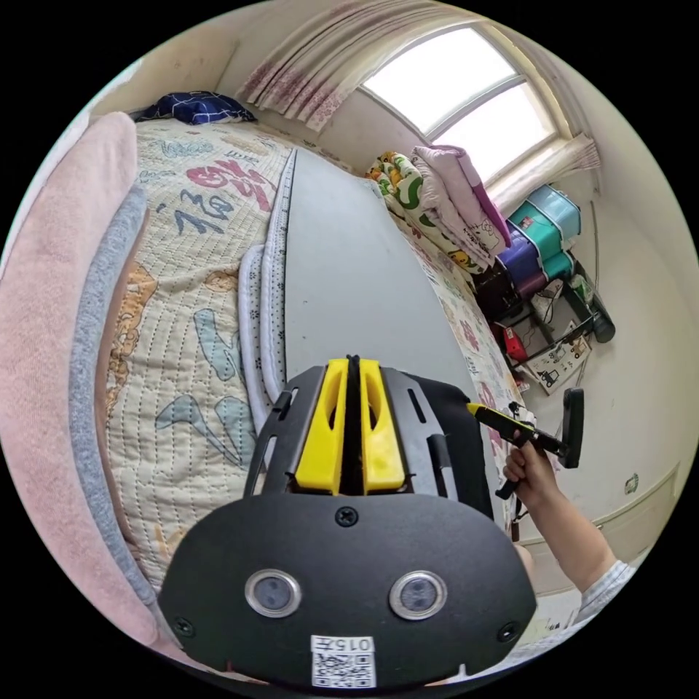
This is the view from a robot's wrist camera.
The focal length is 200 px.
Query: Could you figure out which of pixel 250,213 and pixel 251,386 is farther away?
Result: pixel 250,213
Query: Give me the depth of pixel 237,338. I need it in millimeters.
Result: roughly 197mm
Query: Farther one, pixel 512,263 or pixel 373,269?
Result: pixel 512,263
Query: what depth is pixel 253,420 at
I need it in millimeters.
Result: roughly 173mm
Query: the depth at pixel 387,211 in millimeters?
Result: roughly 892mm
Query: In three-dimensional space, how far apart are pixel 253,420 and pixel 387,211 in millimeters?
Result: roughly 1118mm
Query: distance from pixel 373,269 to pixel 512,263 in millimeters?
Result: roughly 1955mm
